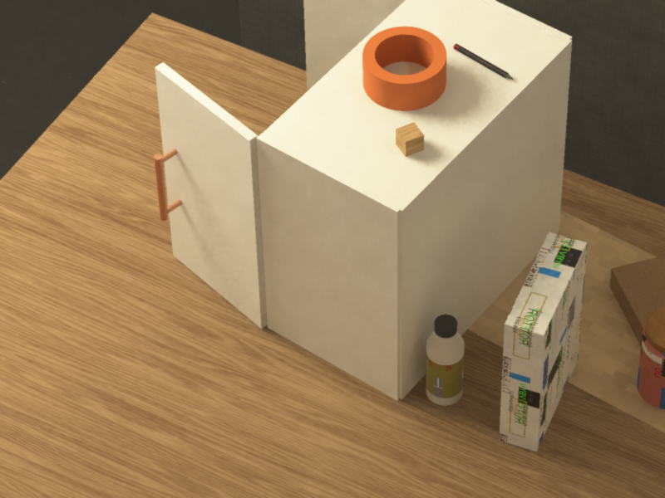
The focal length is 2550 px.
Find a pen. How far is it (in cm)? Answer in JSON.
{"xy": [482, 61], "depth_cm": 328.9}
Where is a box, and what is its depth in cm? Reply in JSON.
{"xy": [542, 341], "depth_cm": 316.4}
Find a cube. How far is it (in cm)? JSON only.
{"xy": [410, 139], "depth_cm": 316.8}
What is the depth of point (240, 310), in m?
3.497
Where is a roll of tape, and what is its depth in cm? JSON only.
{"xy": [402, 51], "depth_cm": 328.8}
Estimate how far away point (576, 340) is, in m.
3.379
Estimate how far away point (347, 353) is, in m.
3.393
